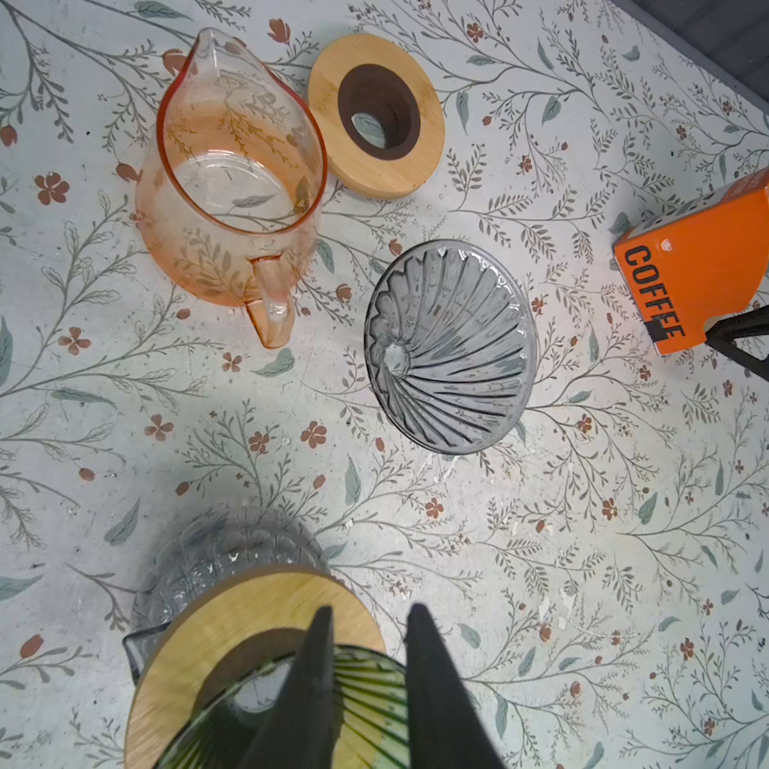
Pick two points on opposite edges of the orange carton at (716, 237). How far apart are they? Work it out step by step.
Physical span ≈ 8.7 cm
Edges: (698, 200), (749, 304)
Span in pixels = √((749 − 698)² + (304 − 200)²) = 116 px
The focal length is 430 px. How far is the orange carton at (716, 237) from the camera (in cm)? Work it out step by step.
Distance = focal length × physical span ÷ span in pixels = 430 × 8.7 ÷ 116 = 32.2 cm
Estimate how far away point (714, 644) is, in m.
0.430
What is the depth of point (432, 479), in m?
0.320
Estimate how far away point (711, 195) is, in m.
0.350
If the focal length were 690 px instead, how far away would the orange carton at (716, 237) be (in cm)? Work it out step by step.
Distance = focal length × physical span ÷ span in pixels = 690 × 8.7 ÷ 116 = 51.7 cm
